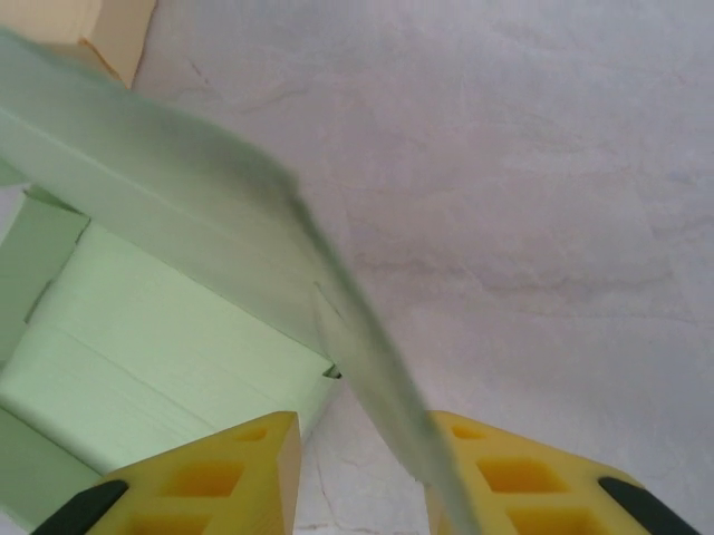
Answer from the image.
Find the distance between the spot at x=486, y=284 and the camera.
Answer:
about 217 millimeters
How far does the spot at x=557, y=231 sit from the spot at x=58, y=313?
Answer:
about 262 millimeters
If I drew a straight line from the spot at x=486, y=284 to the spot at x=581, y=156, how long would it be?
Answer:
about 89 millimeters
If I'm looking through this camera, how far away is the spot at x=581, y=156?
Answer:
about 232 millimeters
